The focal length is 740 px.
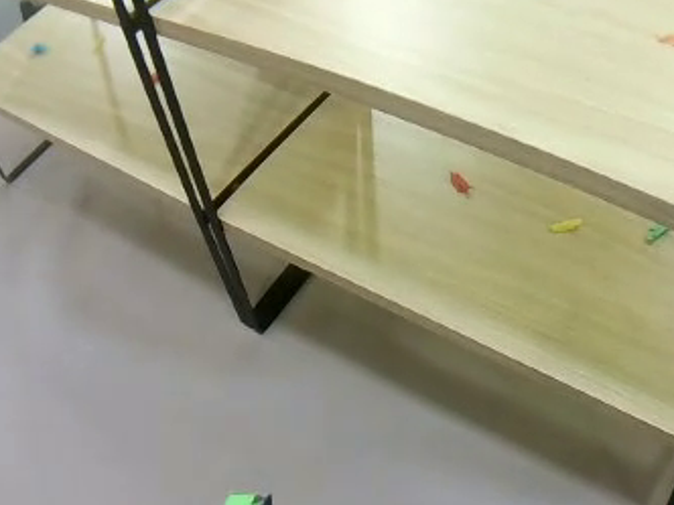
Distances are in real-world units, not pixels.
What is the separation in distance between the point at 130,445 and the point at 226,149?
0.882 feet

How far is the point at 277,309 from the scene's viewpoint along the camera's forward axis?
684 millimetres

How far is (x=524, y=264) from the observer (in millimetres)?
487

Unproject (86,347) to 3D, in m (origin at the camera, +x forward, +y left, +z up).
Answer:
(0.686, 0.247, -0.088)

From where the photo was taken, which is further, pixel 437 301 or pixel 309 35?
pixel 437 301

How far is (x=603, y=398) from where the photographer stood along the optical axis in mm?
419

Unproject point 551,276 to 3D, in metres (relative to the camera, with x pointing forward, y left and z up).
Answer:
(0.479, -0.144, -0.016)

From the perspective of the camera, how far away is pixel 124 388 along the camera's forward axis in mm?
653

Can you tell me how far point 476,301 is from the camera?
1.552 ft

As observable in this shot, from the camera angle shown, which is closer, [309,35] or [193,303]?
[309,35]

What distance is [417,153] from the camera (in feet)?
1.85

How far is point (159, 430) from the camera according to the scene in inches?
24.48

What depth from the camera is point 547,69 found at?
0.34m

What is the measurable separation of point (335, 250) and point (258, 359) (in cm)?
18.6

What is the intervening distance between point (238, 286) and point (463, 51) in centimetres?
33.1

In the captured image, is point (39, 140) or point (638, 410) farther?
point (39, 140)

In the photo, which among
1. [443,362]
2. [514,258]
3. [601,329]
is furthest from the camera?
[443,362]

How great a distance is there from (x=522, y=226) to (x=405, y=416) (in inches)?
7.84

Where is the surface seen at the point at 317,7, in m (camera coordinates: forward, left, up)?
(0.388, 0.013, 0.134)

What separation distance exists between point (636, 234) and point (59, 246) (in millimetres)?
588

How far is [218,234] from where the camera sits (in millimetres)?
561

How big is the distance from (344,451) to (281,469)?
0.06 meters

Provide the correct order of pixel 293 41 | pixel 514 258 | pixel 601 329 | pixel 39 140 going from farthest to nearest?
pixel 39 140 > pixel 514 258 > pixel 601 329 > pixel 293 41
